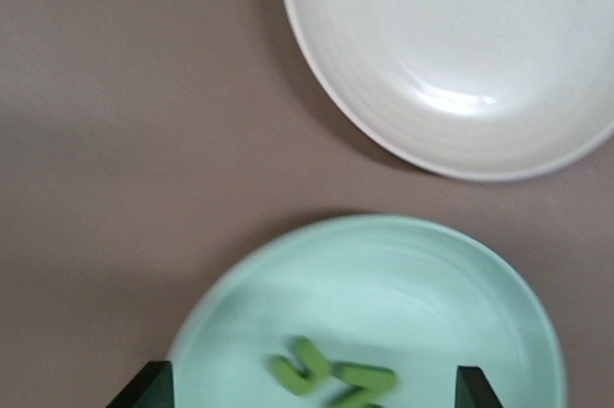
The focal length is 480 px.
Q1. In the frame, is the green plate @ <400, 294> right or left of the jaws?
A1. Right

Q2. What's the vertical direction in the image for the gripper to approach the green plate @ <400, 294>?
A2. Up

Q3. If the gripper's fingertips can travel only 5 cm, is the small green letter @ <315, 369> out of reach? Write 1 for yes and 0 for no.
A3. 1

